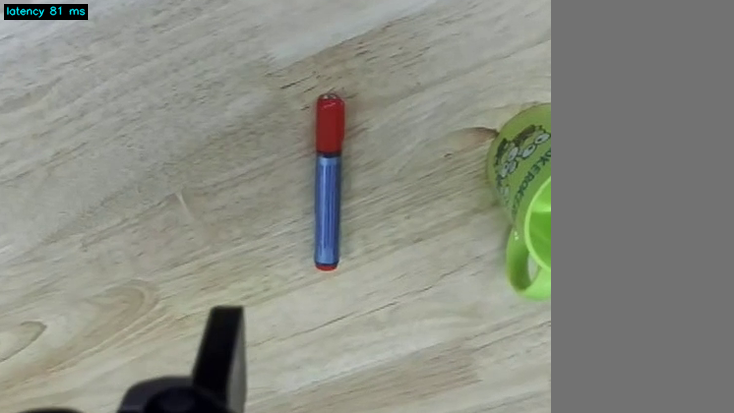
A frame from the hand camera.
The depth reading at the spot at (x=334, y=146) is 48.5 cm.
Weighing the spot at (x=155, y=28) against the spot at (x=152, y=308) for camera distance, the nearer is the spot at (x=155, y=28).
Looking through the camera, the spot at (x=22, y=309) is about 56.5 cm away.
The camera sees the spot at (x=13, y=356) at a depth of 58.5 cm.
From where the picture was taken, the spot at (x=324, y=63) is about 47.9 cm away.
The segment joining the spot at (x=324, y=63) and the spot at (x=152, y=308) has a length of 23.2 cm.
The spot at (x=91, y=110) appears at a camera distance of 49.6 cm.
